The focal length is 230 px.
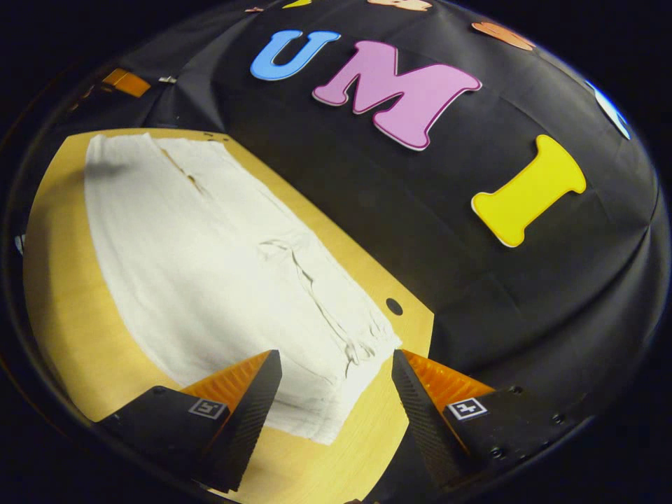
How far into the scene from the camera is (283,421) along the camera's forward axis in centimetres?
15.9

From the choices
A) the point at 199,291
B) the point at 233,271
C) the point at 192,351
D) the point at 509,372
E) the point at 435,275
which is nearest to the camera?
the point at 192,351

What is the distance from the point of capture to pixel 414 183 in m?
0.513

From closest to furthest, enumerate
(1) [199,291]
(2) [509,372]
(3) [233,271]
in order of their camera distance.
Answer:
(1) [199,291]
(3) [233,271]
(2) [509,372]

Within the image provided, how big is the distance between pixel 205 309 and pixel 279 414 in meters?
0.154

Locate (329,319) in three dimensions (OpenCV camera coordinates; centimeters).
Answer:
(-1.0, 11.6, 32.5)

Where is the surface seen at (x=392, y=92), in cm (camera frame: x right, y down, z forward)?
(13.9, -45.3, 41.0)

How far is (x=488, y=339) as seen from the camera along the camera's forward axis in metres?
0.549

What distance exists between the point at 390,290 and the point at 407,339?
17.2 cm

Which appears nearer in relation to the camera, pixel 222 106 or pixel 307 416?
pixel 307 416

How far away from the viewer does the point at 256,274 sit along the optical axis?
1.037 ft

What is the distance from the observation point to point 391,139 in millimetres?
484

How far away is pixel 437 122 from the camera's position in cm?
41.2

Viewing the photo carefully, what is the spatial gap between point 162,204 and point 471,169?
648mm

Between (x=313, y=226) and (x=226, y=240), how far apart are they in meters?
0.281

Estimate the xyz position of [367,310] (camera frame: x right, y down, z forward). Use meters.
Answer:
(0.058, 0.121, 0.395)

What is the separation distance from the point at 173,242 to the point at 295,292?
0.203 m

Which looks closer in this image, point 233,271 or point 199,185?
point 233,271

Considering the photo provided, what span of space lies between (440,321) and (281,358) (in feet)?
1.884

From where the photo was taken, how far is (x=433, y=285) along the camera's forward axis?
1.966 ft

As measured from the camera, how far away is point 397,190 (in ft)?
1.778

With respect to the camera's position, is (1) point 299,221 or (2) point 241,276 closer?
(2) point 241,276

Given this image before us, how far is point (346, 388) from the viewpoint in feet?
0.758
